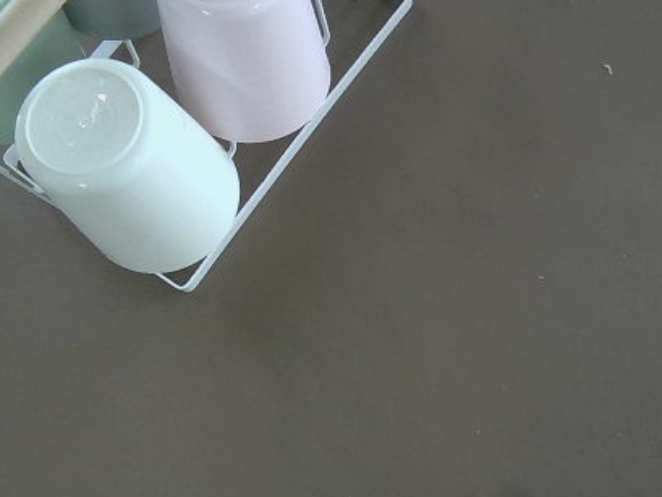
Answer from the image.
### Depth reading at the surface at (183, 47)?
31.9 cm

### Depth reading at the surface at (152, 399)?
43.2 cm

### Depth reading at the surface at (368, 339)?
43.1 cm

